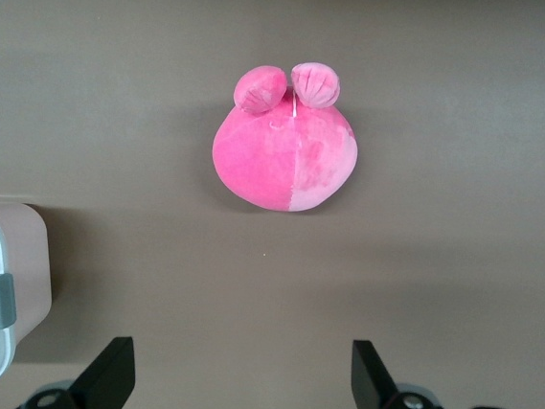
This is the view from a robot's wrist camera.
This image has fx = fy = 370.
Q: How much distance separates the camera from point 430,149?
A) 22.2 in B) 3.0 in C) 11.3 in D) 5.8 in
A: A)
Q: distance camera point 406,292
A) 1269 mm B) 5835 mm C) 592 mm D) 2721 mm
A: C)
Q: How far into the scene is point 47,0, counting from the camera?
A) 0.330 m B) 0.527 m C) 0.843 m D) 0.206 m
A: B)
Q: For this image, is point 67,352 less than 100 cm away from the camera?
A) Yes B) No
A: A)
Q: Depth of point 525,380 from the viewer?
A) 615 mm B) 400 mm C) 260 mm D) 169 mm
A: A)
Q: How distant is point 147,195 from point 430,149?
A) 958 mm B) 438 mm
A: B)
